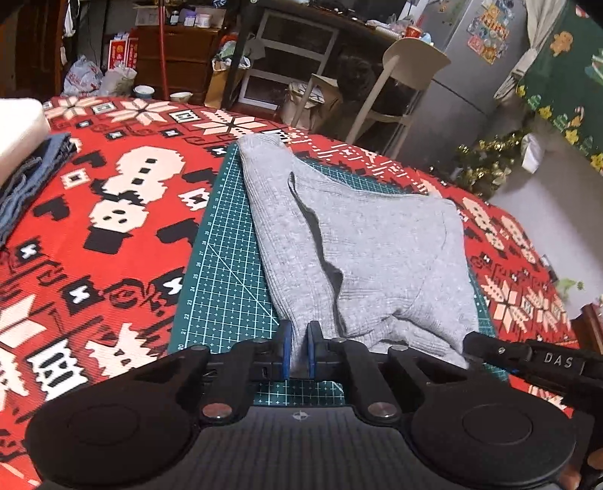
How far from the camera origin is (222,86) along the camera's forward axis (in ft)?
4.245

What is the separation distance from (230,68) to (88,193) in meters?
1.318

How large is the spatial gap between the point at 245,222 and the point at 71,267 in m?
0.142

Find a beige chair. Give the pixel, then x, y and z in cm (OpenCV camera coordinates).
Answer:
(400,79), at (34.5, -63.9, 78.0)

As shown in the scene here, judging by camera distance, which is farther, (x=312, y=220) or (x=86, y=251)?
(x=312, y=220)

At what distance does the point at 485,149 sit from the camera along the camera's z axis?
1.181 m

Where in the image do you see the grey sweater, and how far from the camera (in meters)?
(377, 256), 0.216 meters

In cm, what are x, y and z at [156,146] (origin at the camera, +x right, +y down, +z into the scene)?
(-15.4, -12.6, 25.3)

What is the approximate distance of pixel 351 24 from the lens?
1028 mm

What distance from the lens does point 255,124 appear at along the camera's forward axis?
1.138 ft

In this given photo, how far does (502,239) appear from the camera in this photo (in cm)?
40.3

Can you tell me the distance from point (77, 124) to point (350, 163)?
0.374 m

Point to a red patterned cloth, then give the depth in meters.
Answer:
[94, 226], 0.172 meters

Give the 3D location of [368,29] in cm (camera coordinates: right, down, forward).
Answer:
(35.0, -121.1, 104.5)

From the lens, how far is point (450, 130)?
1.356 metres

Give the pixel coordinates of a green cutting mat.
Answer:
(222,287)

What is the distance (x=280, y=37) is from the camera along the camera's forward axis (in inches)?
49.80

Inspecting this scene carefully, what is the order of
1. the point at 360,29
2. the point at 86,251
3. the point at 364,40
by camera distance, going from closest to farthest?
the point at 86,251 < the point at 360,29 < the point at 364,40

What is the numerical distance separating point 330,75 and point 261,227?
66.37 inches

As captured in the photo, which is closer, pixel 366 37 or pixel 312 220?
pixel 312 220

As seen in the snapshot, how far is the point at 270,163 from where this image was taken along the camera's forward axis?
247 millimetres

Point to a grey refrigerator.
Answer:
(471, 68)
